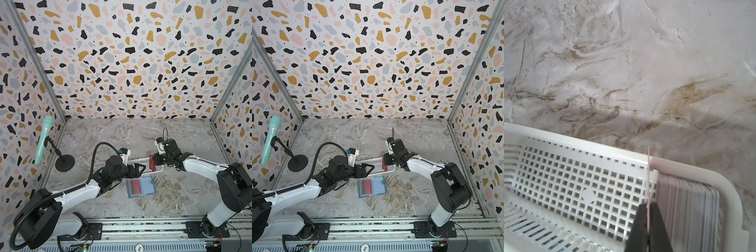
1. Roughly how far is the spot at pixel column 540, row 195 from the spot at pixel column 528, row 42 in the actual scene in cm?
21.5
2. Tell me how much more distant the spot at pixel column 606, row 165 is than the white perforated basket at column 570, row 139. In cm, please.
2.7
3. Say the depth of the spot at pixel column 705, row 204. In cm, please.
9.6
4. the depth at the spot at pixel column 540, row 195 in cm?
22.4
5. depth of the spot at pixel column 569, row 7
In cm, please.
25.7
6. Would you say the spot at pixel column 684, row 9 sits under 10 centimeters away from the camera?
no
